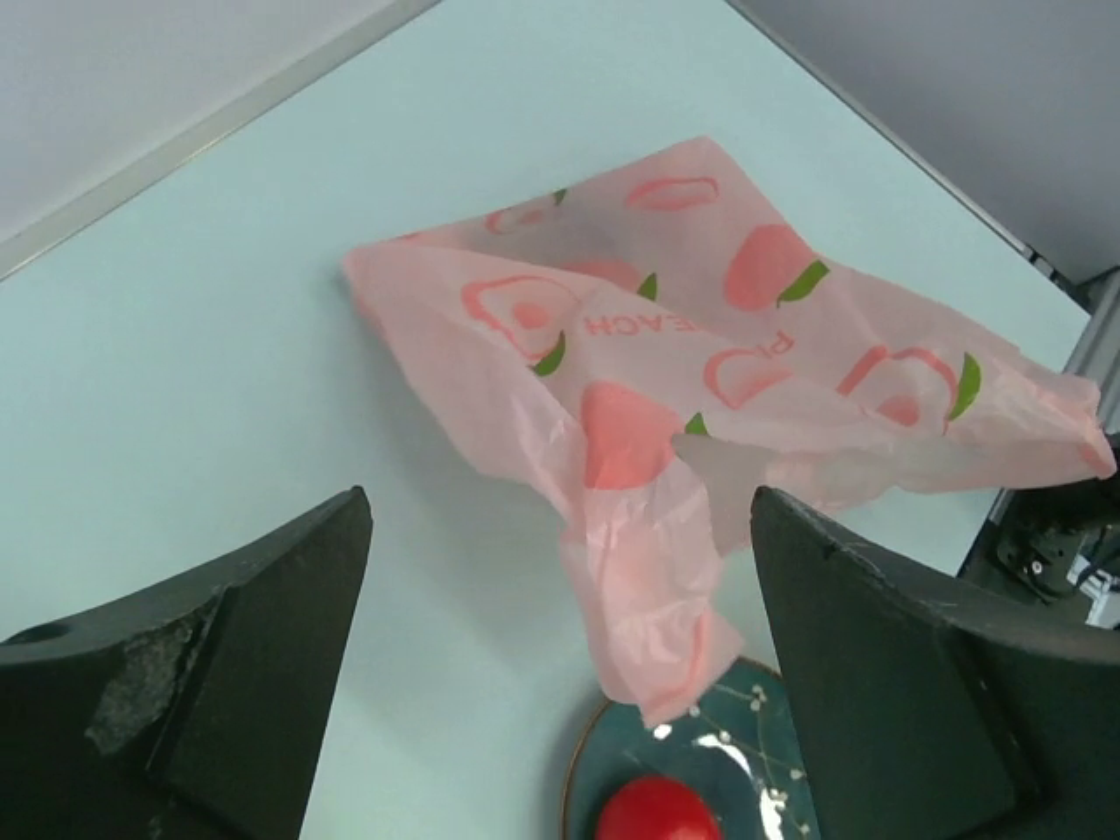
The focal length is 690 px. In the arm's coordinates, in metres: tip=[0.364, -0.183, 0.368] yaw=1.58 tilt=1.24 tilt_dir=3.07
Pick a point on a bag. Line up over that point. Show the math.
Bag: at (639, 307)
Where the gripper would land: (447, 606)
Error right in the image ≈ 0.095 m
Error up in the image ≈ 0.163 m
Image right, in the arm's axes = (cos(yaw), sin(yaw)) = (cos(1.58), sin(1.58)) = (-0.009, 1.000)
Image up, in the arm's axes = (-sin(yaw), cos(yaw)) = (-1.000, -0.009)
Move = error right × image right + error up × image up = 0.095 × (-0.009, 1.000) + 0.163 × (-1.000, -0.009) = (-0.164, 0.094) m
New position = tip + move = (0.364, -0.183) + (-0.164, 0.094) = (0.200, -0.089) m
Length of the move = √((-0.164)² + 0.094²) = 0.189 m
Already lined up (within 0.02 m)? 0.189 ≥ 0.02, so no
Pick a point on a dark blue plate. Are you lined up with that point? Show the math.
Dark blue plate: at (732, 751)
Where the gripper would land: (447, 606)
Error right in the image ≈ 0.205 m
Error up in the image ≈ -0.099 m
Image right, in the arm's axes = (cos(yaw), sin(yaw)) = (cos(1.58), sin(1.58)) = (-0.009, 1.000)
Image up, in the arm's axes = (-sin(yaw), cos(yaw)) = (-1.000, -0.009)
Move = error right × image right + error up × image up = 0.205 × (-0.009, 1.000) + (-0.099) × (-1.000, -0.009) = (0.097, 0.206) m
New position = tip + move = (0.364, -0.183) + (0.097, 0.206) = (0.461, 0.023) m
Length of the move = √(0.097² + 0.206²) = 0.228 m
Lined up (within 0.02 m)? 0.228 ≥ 0.02, so no
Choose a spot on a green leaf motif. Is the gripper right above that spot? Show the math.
Green leaf motif: at (970, 375)
Where the gripper would land: (447, 606)
Error right in the image ≈ 0.277 m
Error up in the image ≈ 0.116 m
Image right, in the arm's axes = (cos(yaw), sin(yaw)) = (cos(1.58), sin(1.58)) = (-0.009, 1.000)
Image up, in the arm's axes = (-sin(yaw), cos(yaw)) = (-1.000, -0.009)
Move = error right × image right + error up × image up = 0.277 × (-0.009, 1.000) + 0.116 × (-1.000, -0.009) = (-0.118, 0.276) m
New position = tip + move = (0.364, -0.183) + (-0.118, 0.276) = (0.246, 0.093) m
Length of the move = √((-0.118)² + 0.276²) = 0.300 m
Lined up (within 0.02 m)? 0.300 ≥ 0.02, so no
